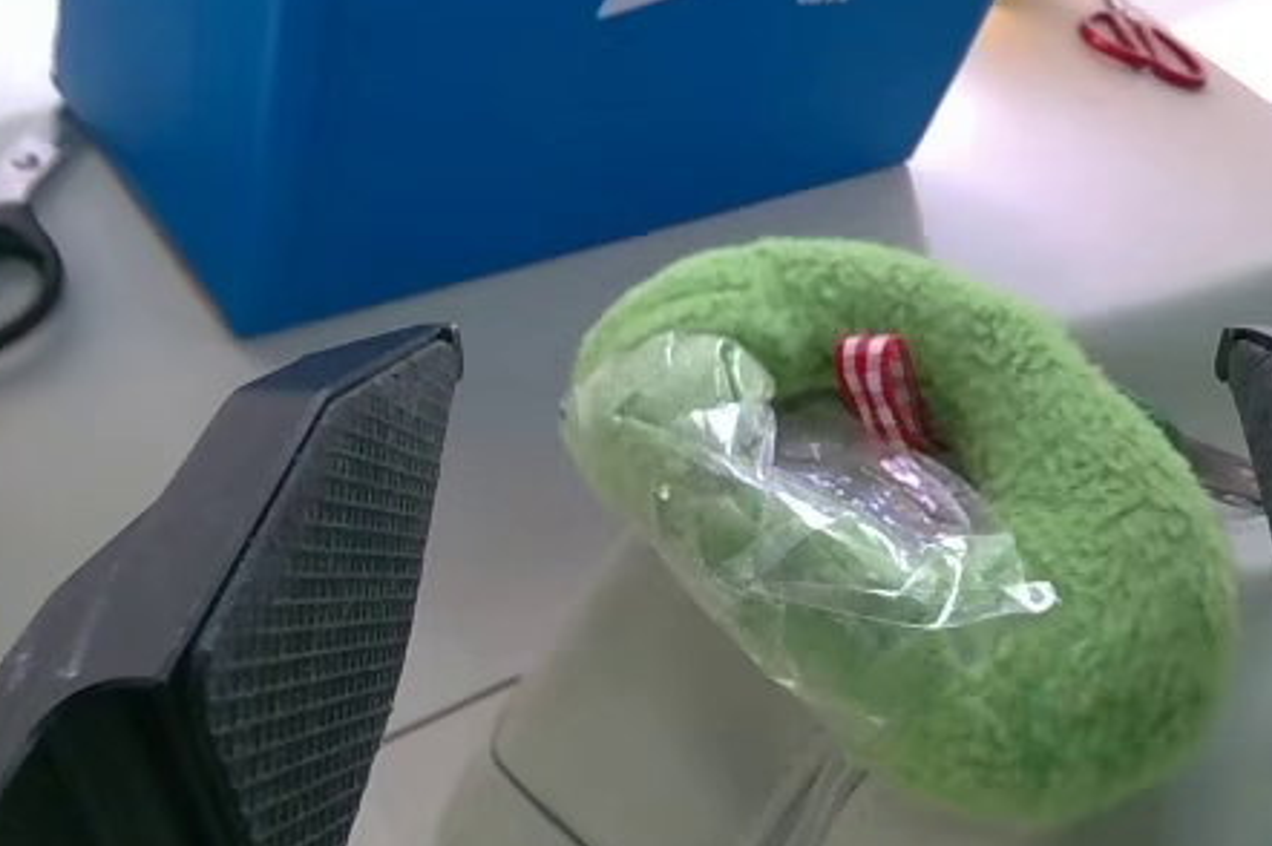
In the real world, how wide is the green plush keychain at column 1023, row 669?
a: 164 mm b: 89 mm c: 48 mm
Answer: c
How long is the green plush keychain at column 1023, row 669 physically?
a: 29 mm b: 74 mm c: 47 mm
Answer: b
